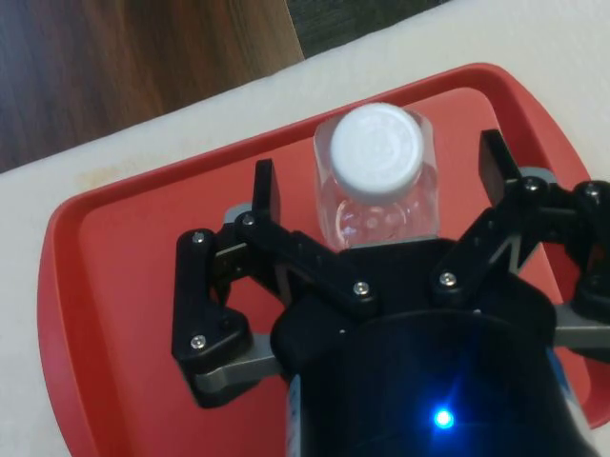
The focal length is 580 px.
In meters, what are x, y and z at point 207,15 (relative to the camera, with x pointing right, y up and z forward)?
(-0.080, 0.180, 0.471)

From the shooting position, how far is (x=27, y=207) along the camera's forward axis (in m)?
0.45

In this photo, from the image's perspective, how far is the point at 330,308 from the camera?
14.6 centimetres

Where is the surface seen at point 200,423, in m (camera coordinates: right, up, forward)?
(-0.076, -0.132, 0.418)

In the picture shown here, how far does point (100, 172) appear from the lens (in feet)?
1.46

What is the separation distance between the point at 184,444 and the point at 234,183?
0.630 ft

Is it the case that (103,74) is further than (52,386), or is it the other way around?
(103,74)

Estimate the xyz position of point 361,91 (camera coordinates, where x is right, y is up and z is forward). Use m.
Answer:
(0.041, 0.109, 0.429)

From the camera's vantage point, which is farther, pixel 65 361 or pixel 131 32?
pixel 131 32

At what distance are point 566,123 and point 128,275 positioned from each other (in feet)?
1.10

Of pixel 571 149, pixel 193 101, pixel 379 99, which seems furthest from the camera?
pixel 193 101

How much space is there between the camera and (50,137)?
479 mm

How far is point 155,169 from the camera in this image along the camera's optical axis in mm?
428

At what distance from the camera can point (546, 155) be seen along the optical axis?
0.38 metres

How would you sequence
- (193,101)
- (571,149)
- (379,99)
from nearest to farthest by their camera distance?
(571,149) < (379,99) < (193,101)

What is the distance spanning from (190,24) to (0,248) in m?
0.23

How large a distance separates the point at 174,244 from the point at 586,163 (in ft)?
0.98

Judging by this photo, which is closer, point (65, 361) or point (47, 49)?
point (65, 361)

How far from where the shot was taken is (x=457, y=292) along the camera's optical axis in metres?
0.13

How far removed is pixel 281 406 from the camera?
0.41m

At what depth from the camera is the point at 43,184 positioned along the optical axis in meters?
0.45

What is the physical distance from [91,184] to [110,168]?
0.063ft

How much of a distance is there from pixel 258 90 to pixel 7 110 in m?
0.22
